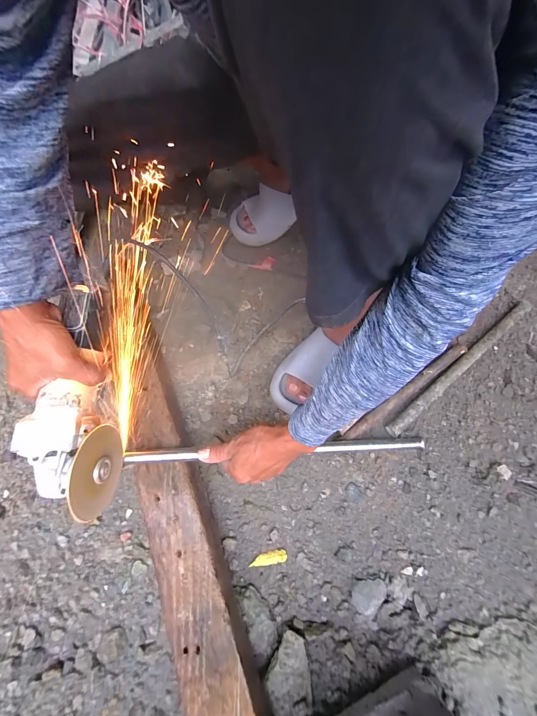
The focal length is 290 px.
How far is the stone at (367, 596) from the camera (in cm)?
41.8
